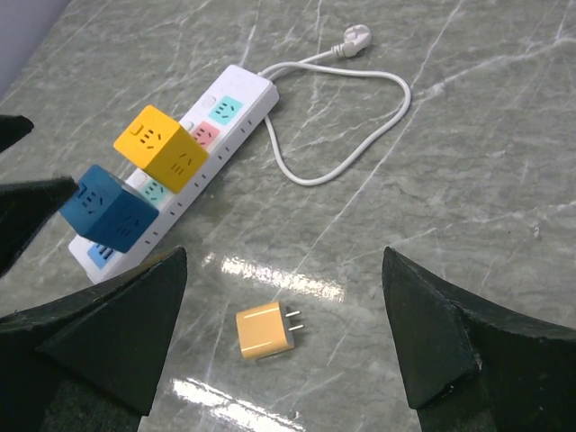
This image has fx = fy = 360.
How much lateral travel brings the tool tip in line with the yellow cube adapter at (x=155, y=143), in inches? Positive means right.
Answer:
-5.3
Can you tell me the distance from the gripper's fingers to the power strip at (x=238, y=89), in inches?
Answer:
13.0
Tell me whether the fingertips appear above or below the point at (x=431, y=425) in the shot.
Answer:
above
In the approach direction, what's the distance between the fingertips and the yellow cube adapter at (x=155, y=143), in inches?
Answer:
7.6
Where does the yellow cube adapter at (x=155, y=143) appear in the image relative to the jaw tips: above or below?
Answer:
above
